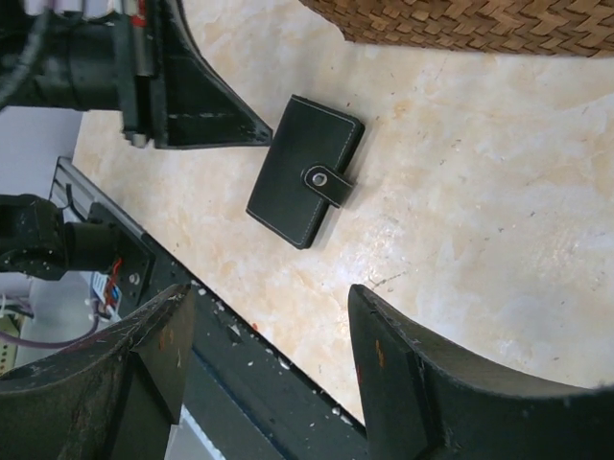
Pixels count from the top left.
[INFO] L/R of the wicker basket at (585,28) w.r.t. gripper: right
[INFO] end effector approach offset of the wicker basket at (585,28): 0.107 m
